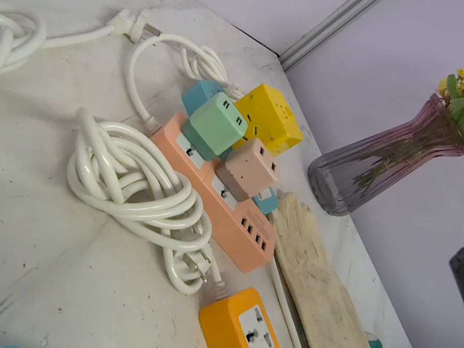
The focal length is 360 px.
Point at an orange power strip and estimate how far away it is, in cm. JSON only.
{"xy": [243, 230], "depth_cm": 33.4}
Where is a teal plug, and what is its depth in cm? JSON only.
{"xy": [214, 126], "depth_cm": 31.5}
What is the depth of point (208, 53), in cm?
47.6
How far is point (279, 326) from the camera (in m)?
0.36
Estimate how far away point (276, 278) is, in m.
0.39
